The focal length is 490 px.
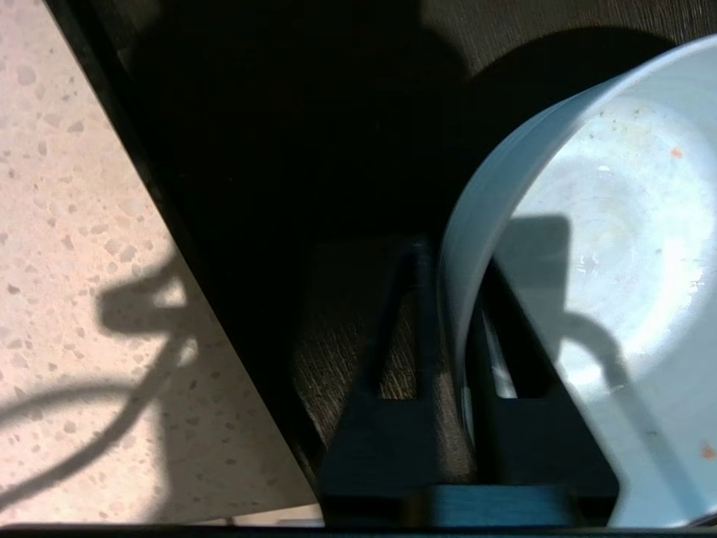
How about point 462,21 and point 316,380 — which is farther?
point 316,380

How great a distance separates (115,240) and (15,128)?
0.125 feet

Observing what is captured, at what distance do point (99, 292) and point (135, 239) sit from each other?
0.068 ft

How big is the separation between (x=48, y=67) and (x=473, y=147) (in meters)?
0.119

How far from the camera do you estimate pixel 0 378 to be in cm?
15.9

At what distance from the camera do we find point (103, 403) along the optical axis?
0.164 meters

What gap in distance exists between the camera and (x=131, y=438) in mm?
168

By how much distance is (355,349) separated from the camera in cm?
16.0

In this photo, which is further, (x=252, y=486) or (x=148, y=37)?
(x=252, y=486)

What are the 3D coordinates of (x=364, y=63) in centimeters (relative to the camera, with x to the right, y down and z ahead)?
(0.2, -5.8, 13.8)

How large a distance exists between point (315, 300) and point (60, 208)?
0.255ft

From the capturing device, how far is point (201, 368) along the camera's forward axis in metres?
0.163

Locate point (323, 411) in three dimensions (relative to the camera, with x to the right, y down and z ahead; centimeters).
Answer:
(-1.2, 4.9, 16.7)

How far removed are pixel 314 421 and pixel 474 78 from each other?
122 millimetres

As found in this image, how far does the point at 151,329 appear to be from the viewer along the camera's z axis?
0.519ft

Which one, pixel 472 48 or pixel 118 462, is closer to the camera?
pixel 472 48

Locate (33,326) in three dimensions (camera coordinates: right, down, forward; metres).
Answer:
(-0.098, 0.018, 0.156)

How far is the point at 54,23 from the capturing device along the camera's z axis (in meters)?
0.133

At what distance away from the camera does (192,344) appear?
0.160 metres

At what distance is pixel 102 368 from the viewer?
0.161 m

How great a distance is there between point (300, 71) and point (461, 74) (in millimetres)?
46
